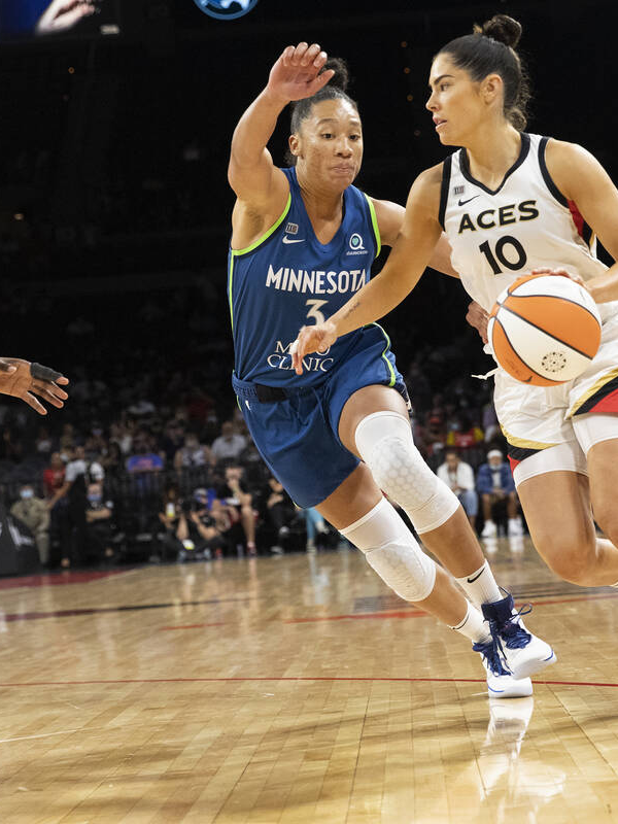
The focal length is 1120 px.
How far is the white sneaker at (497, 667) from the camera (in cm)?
352.1
